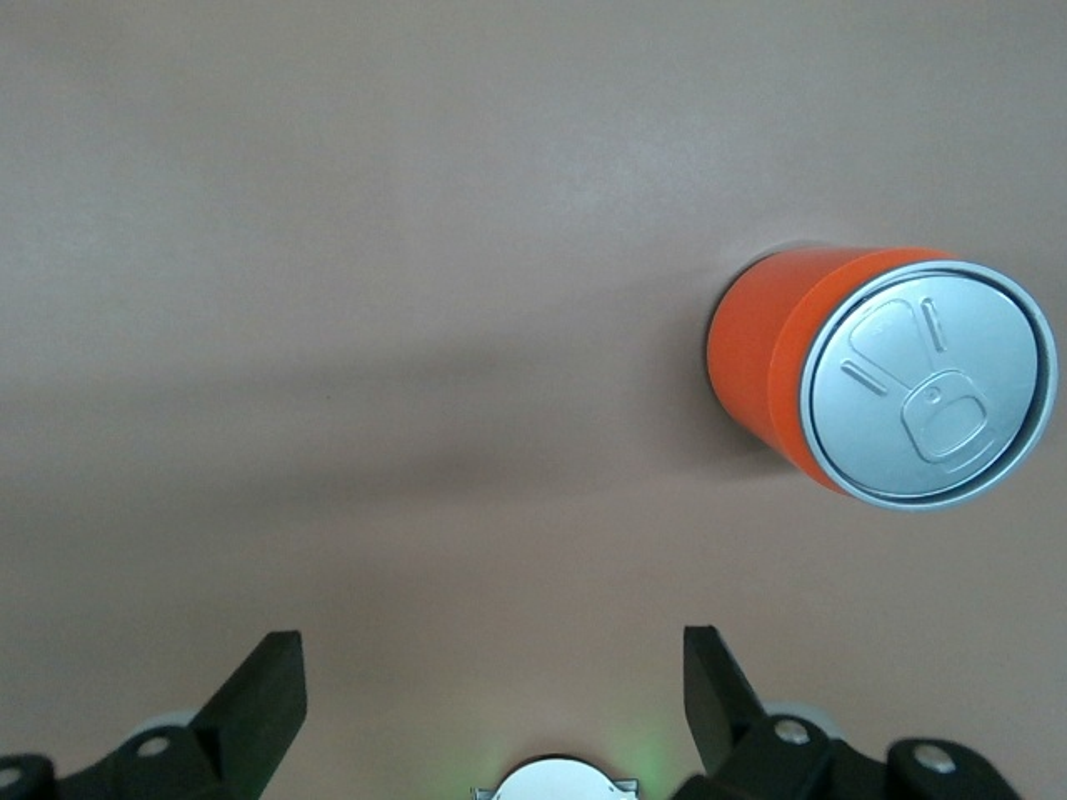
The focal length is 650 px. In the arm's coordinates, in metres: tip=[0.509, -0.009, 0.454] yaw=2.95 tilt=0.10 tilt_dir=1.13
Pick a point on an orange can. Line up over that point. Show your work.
Orange can: pixel (894, 370)
Spot straight below the gripper: (533, 361)
Offset right in the image ~ 0.231 m
Offset up in the image ~ 0.024 m
Image right, in the arm's axes = (cos(yaw), sin(yaw)) = (cos(2.95), sin(2.95)) = (-0.982, 0.190)
Image up, in the arm's axes = (-sin(yaw), cos(yaw)) = (-0.190, -0.982)
Move = offset right * image right + offset up * image up = 0.231 * (-0.982, 0.190) + 0.024 * (-0.190, -0.982) = (-0.231, 0.020) m
New position = tip + move = (0.509, -0.009) + (-0.231, 0.020) = (0.278, 0.011) m
Distance to move = sqrt((-0.231)**2 + 0.020**2) = 0.232 m
Lined up before the move (within 0.02 m)? 0.232 >= 0.02, so no
